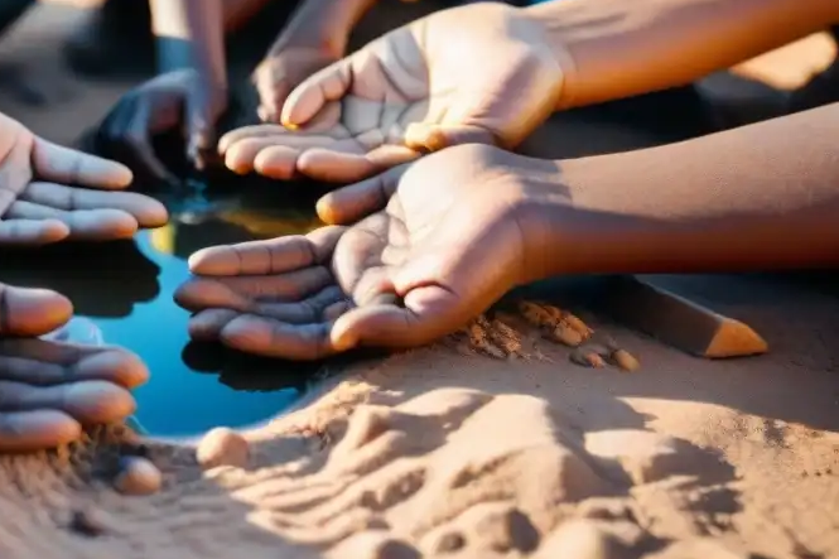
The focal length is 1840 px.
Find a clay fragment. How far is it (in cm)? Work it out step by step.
Pixel: (680, 321)
Edges: (608, 293), (762, 352)
Size in pixels = sqrt((762 - 608)^2 + (352 - 293)^2) = 165 px
True size ≈ 7.2 cm
Distance = focal length * true size / size in pixels = 1840 * 7.2 / 165 = 80.3 cm
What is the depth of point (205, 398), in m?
0.782
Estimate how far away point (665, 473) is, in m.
0.695
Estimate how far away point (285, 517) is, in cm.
68.4
